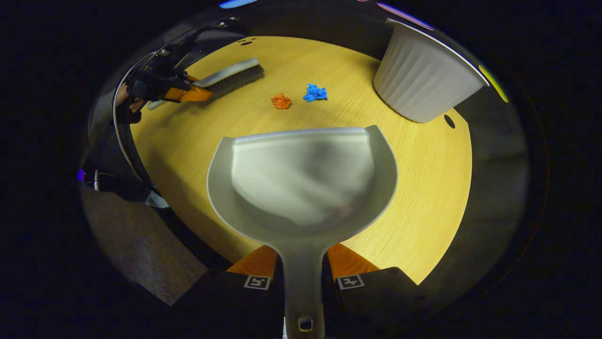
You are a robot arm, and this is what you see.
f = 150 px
**Question:** I'd like the distance from the camera to the grey dustpan at (x=305, y=184).
[A] 9 cm [B] 17 cm
**Answer:** [B]

**Question:** How far from the camera would you say point (x=398, y=116) is?
[A] 6 cm [B] 28 cm [C] 13 cm
**Answer:** [B]

**Question:** Please tell me the depth of the desktop at (x=423, y=188) as seen from the camera.
[A] 13 cm [B] 24 cm
**Answer:** [B]

**Question:** Roughly how far is the desktop at (x=423, y=188) from the grey dustpan at (x=305, y=184) in the actual scene?
[A] 56 cm [B] 26 cm
**Answer:** [B]

**Question:** the depth at point (x=331, y=75)?
[A] 10 cm [B] 30 cm [C] 17 cm [D] 6 cm
**Answer:** [B]

**Question:** Is point (x=339, y=217) in front of point (x=278, y=255), as seen from the camera?
[A] No [B] Yes
**Answer:** [A]

**Question:** How far is point (x=378, y=125) from where the picture was taken?
[A] 39 cm [B] 27 cm [C] 55 cm
**Answer:** [B]

